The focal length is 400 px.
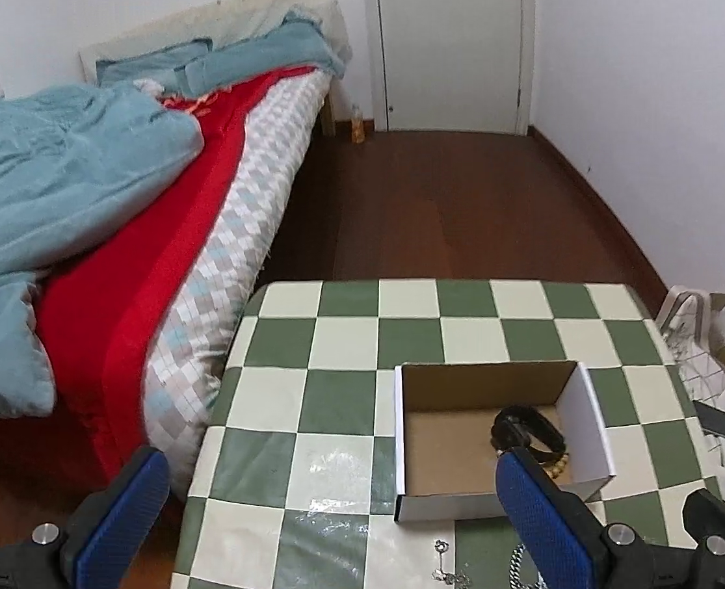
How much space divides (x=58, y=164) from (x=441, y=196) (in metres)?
1.39

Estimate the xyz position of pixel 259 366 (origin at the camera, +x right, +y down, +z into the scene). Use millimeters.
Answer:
(-116, 81, 437)

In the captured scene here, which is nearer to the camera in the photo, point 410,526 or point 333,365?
point 410,526

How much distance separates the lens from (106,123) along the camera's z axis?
0.71 meters

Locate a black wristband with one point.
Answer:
(526,428)

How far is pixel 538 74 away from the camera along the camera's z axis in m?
1.90

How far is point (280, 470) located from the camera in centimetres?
34.2

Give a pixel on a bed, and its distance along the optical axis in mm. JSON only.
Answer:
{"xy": [67, 230], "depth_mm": 498}

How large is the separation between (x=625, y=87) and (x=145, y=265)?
1.63m

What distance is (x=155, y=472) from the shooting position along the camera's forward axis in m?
0.09

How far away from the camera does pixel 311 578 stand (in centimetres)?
26.5

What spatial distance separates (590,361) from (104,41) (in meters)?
2.74

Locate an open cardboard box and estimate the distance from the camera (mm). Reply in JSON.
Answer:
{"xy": [400, 445], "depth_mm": 286}

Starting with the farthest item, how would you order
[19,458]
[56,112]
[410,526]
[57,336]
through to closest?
[56,112], [19,458], [57,336], [410,526]

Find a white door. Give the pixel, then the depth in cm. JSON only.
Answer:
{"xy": [448, 9], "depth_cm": 172.4}

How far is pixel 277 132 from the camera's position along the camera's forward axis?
1005 millimetres

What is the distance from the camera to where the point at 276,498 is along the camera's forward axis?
320mm

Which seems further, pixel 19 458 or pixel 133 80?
pixel 133 80

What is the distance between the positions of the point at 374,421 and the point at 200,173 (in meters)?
0.63

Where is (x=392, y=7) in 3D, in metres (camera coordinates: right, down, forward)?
(0.193, -1.546, 1.735)

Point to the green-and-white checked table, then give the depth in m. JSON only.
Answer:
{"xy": [328, 360], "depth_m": 0.441}

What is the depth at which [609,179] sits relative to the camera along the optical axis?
1387 millimetres
